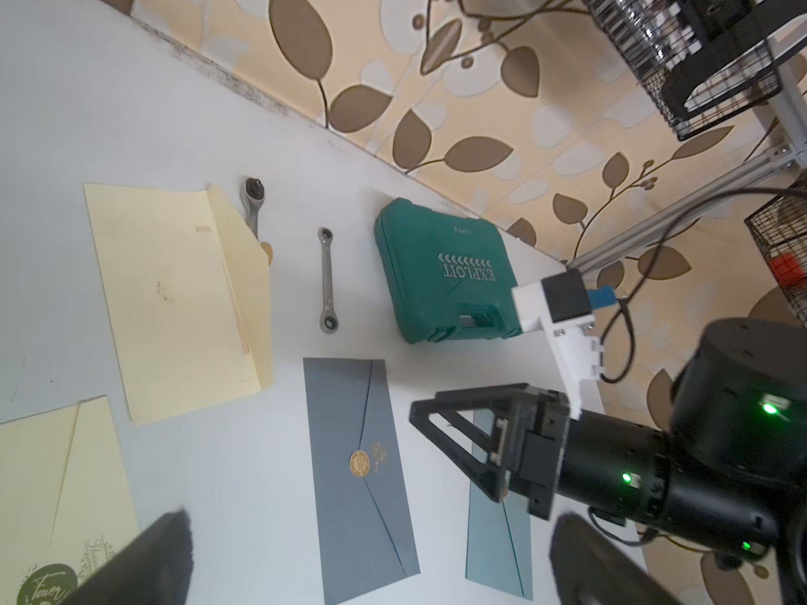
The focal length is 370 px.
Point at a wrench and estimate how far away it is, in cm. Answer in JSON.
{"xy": [331, 323], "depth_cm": 44.8}
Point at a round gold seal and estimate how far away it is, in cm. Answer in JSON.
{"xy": [360, 460], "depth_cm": 40.4}
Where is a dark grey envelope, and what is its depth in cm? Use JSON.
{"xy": [364, 516], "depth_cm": 38.3}
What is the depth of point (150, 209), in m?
0.382
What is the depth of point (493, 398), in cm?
25.1
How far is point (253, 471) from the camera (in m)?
0.343
